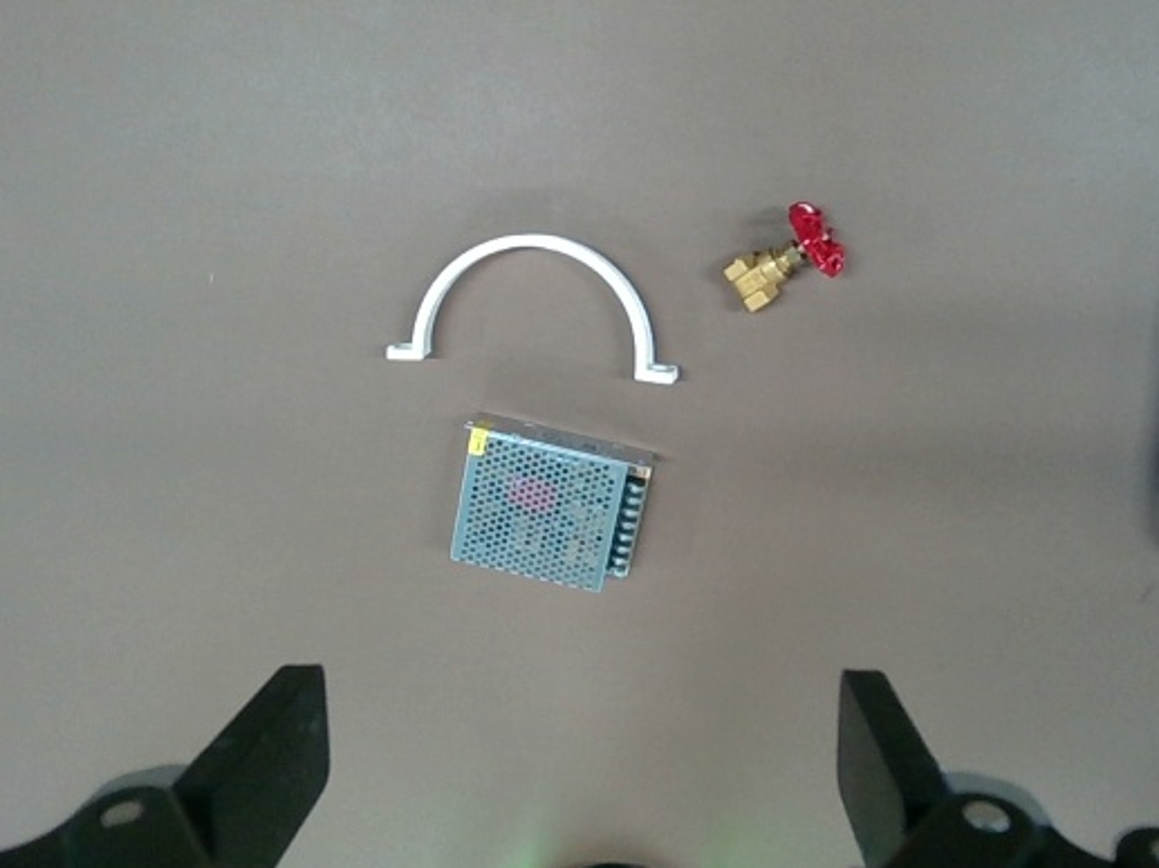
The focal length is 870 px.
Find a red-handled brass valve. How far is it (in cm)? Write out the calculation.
Location: (756, 276)
Endpoints: (736, 287), (830, 230)
Size in the image = sqrt((830 - 736)**2 + (287 - 230)**2) = 110 px
Physical size ~ 6.9 cm
Depth = focal length * physical size / size in the image = 870 * 6.9 / 110 = 54.6 cm
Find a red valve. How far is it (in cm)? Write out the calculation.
Location: (817, 238)
Endpoints: (795, 205), (837, 272)
Size in the image = sqrt((837 - 795)**2 + (272 - 205)**2) = 79 px
Physical size ~ 4.9 cm
Depth = focal length * physical size / size in the image = 870 * 4.9 / 79 = 54.0 cm
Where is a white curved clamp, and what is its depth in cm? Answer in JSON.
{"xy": [413, 351], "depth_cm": 59.3}
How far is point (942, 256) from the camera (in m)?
0.576
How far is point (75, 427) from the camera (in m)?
0.652
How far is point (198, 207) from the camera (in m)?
0.609
